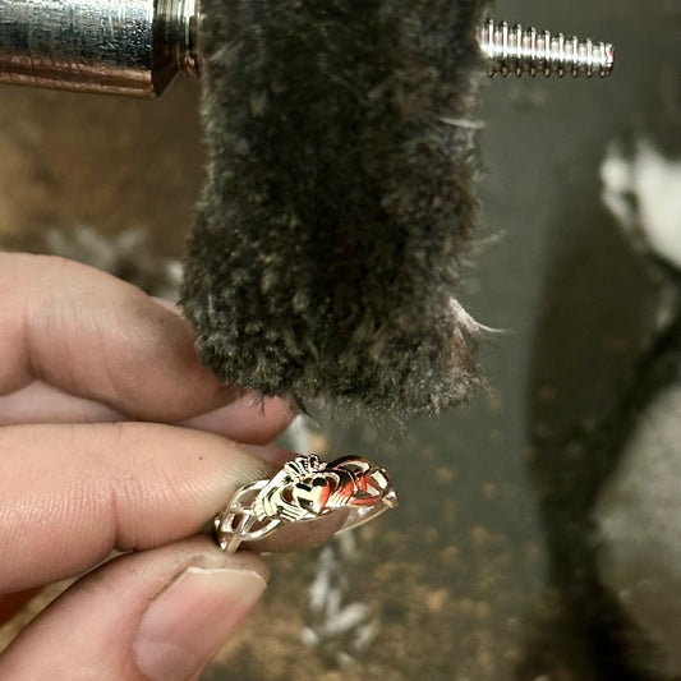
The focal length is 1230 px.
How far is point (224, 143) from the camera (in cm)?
11.6
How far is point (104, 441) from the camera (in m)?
0.145
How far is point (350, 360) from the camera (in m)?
0.120
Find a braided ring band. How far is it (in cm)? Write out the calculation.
Location: (304, 498)
Edge pixels: (214, 521), (389, 477)
Span in the image = sqrt((389 - 214)**2 + (521 - 477)**2) = 180 px
Physical span ~ 2.0 cm
Depth = focal length * physical span / span in the image = 1230 * 2.0 / 180 = 13.7 cm
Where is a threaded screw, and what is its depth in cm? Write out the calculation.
Location: (542, 53)
Edge pixels: (478, 41), (613, 63)
Span in the image = sqrt((613 - 478)**2 + (63 - 41)**2) = 137 px
Physical span ~ 1.4 cm
Depth = focal length * physical span / span in the image = 1230 * 1.4 / 137 = 12.6 cm
